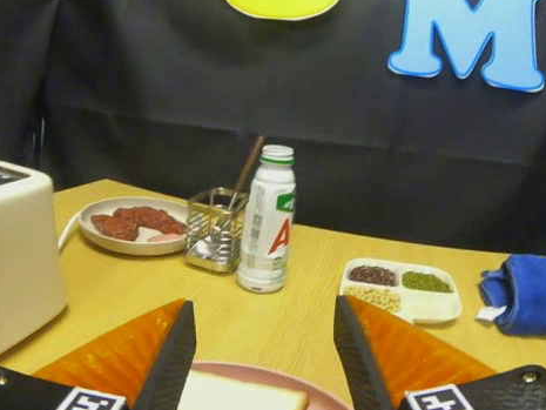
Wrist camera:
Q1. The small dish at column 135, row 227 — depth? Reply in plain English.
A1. The small dish at column 135, row 227 is at a depth of 57 cm.

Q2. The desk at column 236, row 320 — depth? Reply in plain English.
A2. The desk at column 236, row 320 is at a depth of 40 cm.

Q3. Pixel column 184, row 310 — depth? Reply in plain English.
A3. Pixel column 184, row 310 is at a depth of 14 cm.

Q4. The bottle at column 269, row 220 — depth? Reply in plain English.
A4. The bottle at column 269, row 220 is at a depth of 44 cm.

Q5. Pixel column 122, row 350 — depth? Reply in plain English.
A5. Pixel column 122, row 350 is at a depth of 11 cm.

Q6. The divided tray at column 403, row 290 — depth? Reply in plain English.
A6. The divided tray at column 403, row 290 is at a depth of 47 cm.

